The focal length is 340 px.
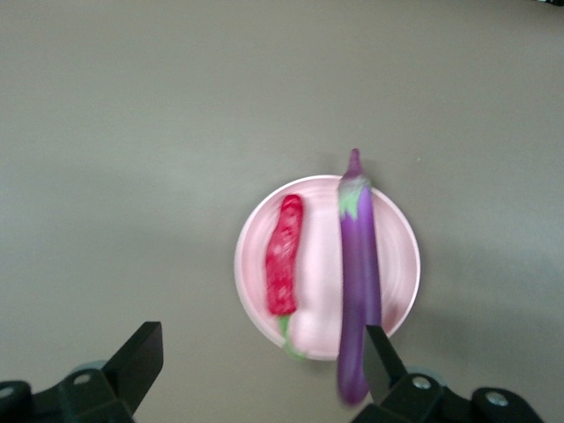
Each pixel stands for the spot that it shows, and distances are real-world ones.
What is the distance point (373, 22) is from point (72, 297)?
52.0 centimetres

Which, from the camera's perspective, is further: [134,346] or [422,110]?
[422,110]

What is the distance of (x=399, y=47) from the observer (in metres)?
0.39

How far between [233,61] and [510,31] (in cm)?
31.4

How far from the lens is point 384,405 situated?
0.290 feet

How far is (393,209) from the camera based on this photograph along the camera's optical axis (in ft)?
1.18

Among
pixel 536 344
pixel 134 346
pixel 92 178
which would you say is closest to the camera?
pixel 134 346

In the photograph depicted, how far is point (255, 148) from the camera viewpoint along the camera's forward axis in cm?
41.7

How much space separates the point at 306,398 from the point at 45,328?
36.8 centimetres

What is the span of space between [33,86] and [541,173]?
2.138 feet

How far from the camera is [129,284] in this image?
44.5cm

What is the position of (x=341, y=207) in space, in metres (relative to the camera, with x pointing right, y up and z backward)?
(0.056, 0.008, -0.338)

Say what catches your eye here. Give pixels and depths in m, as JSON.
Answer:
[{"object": "eggplant", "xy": [359, 273], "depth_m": 0.327}, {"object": "pink plate", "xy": [317, 264], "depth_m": 0.398}, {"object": "chili", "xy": [284, 256], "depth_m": 0.377}]

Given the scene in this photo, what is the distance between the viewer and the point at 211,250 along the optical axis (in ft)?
1.40

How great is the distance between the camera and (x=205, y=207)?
16.86 inches

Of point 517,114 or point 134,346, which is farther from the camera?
point 517,114

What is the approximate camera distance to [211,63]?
0.43 metres

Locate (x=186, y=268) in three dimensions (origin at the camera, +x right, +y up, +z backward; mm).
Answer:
(-124, -67, -432)
